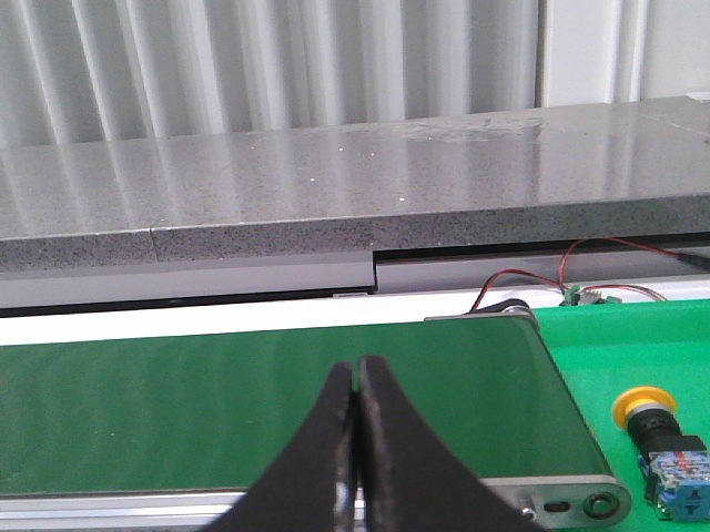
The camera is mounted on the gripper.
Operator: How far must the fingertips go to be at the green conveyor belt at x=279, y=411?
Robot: Roughly 21.5 centimeters.
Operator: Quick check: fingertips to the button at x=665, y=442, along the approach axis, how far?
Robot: Roughly 16.8 centimeters.
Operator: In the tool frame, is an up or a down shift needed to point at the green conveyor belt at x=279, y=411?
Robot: Move the gripper down.
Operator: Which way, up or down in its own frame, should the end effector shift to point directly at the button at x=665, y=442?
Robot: It's down.
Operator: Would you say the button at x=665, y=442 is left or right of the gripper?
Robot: That's right.
